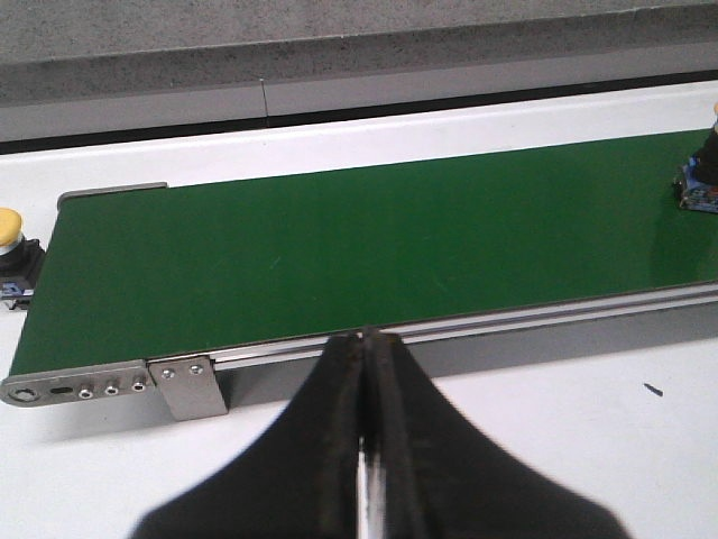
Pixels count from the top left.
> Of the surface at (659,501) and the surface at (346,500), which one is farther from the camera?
the surface at (659,501)
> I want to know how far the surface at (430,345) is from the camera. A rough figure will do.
397 millimetres
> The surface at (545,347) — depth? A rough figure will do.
396 millimetres
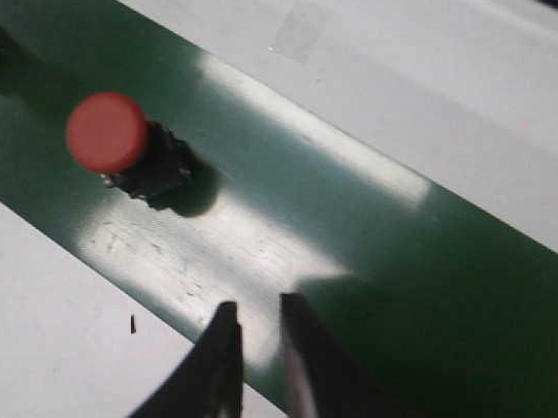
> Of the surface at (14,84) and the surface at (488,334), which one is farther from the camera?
the surface at (14,84)
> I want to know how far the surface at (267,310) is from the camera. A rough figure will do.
279 millimetres
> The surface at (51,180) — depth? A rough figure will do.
307 millimetres
